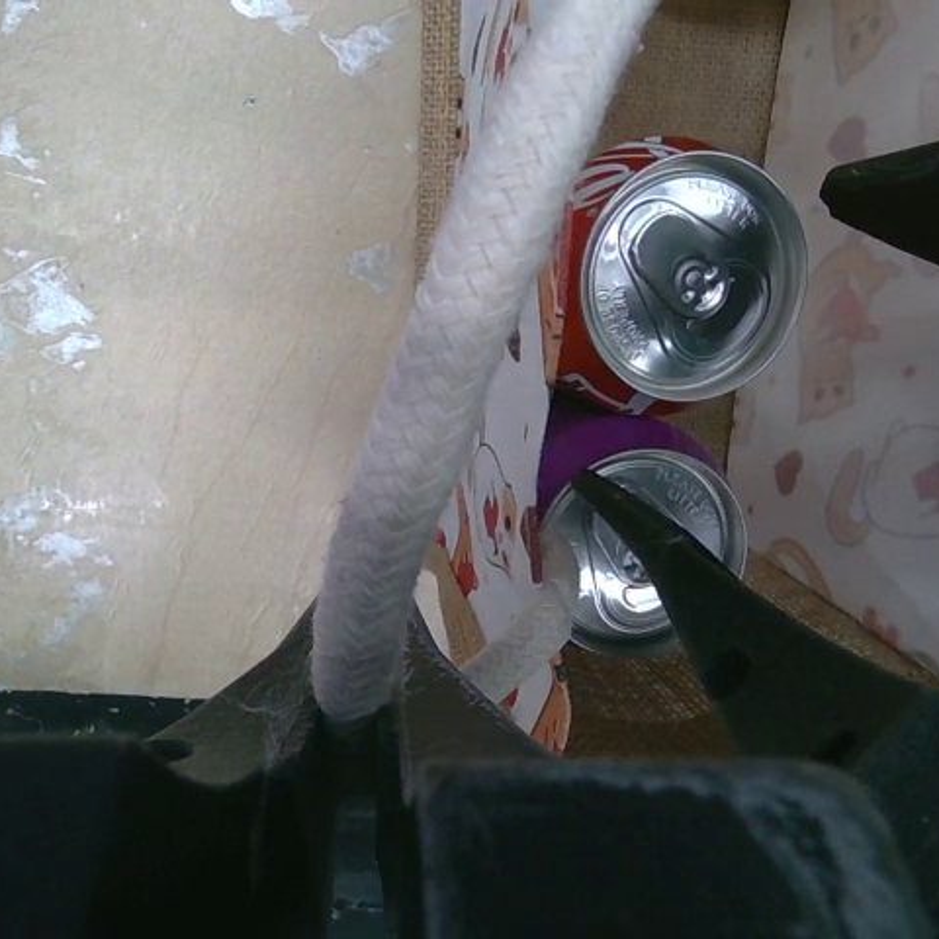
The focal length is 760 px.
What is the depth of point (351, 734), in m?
0.086
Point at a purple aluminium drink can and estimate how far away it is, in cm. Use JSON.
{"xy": [644, 454], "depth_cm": 18.4}
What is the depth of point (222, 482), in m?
0.286
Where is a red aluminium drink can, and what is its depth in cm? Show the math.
Pixel: (675, 282)
Edge pixels: (632, 411), (717, 150)
Size in pixels = sqrt((717 - 632)**2 + (411 - 150)**2) = 274 px
Actual size ~ 6.0 cm
Depth = focal length * actual size / size in pixels = 760 * 6.0 / 274 = 16.6 cm
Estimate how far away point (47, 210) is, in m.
0.251
